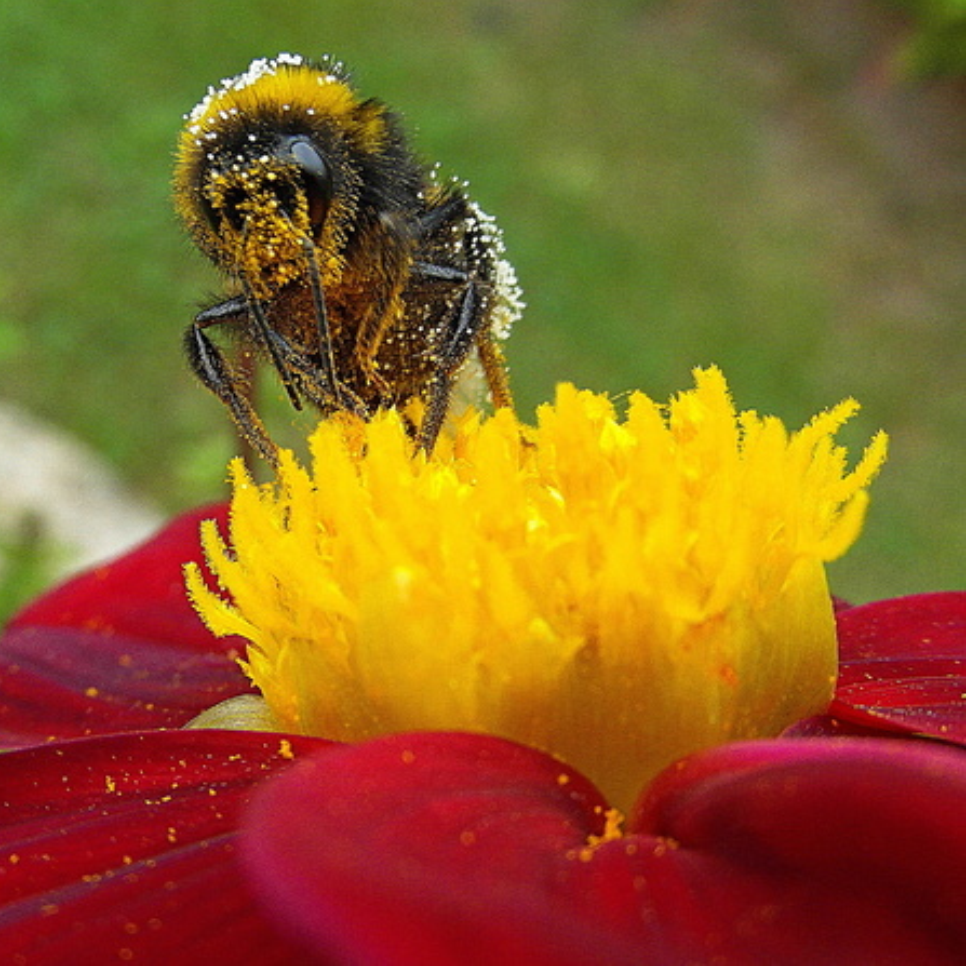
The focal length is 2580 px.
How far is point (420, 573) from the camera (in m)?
0.082
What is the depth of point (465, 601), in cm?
8.1
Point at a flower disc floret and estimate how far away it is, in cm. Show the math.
Position in the image: (545, 578)
Opposite edges: (195, 597), (856, 532)
Apparent size = √((856 − 195)² + (597 − 532)²) = 664 px
Actual size ≈ 2.2 cm
Distance from the camera = focal length × actual size ÷ apparent size = 2580 × 2.2 ÷ 664 = 8.5 cm
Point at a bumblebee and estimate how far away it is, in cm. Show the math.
Position in the image: (333, 253)
Opposite edges: (221, 85), (446, 413)
Apparent size = √((446 − 221)² + (413 − 85)²) = 398 px
Actual size ≈ 1.4 cm
Distance from the camera = focal length × actual size ÷ apparent size = 2580 × 1.4 ÷ 398 = 9.1 cm
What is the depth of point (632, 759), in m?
0.082
